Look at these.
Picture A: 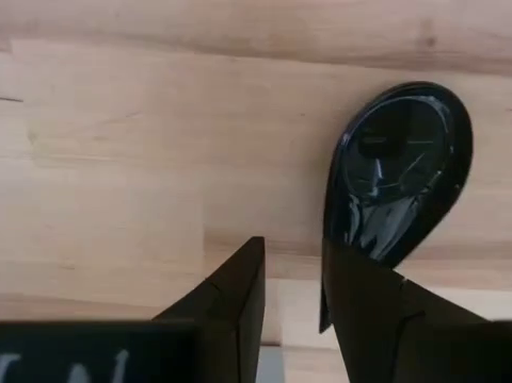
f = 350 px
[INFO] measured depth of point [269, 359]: 0.169 m
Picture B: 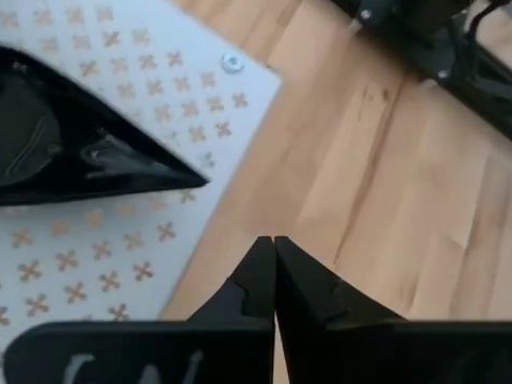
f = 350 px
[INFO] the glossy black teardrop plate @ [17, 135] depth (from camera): 0.103 m
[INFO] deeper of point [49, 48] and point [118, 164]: point [49, 48]
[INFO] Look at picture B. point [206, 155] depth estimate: 0.138 m
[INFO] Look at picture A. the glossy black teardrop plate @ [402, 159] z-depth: 0.110 m
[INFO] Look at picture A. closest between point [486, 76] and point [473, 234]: point [486, 76]
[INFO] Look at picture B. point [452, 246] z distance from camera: 0.357 m
